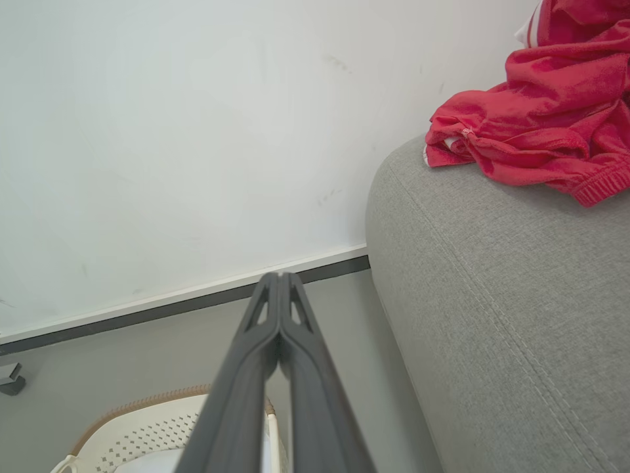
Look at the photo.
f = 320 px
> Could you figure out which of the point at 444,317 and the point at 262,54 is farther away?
The point at 262,54.
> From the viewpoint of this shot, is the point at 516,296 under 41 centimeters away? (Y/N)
Y
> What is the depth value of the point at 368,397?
Maybe 52.0 centimeters.
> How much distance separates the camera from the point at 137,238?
Estimated at 64.7 centimeters.
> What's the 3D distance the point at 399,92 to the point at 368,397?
My estimate is 51.1 centimeters.
